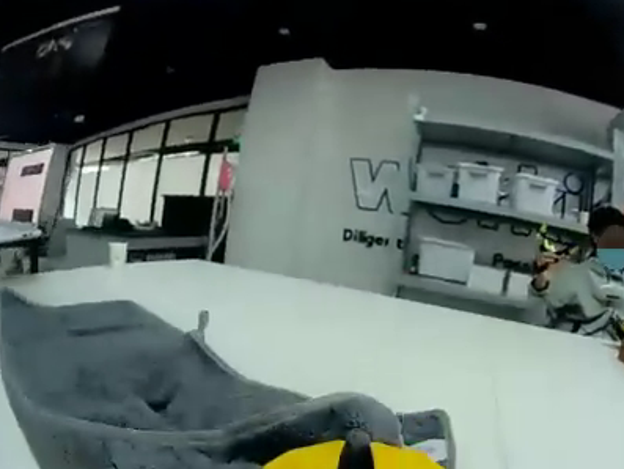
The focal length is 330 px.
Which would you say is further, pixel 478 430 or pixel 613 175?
pixel 613 175

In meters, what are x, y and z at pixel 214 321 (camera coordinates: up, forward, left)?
(-0.159, 0.596, 0.187)

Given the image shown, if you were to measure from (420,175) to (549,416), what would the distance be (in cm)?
207.9

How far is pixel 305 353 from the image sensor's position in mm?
498

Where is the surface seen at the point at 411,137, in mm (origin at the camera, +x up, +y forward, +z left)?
(866, 2732, -833)

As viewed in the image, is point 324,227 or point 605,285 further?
point 324,227

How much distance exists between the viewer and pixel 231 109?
4053 millimetres

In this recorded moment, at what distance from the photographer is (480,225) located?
8.049 ft

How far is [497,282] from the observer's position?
6.573 ft

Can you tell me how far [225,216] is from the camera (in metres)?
3.09

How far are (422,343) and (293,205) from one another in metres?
2.48

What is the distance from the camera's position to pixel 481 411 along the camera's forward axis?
0.34m

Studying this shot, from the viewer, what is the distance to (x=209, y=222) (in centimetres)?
381.0

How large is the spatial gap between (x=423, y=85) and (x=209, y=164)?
2756 mm

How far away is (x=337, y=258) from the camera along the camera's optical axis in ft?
9.62

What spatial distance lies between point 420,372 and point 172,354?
369mm

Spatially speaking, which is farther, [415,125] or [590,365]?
[415,125]
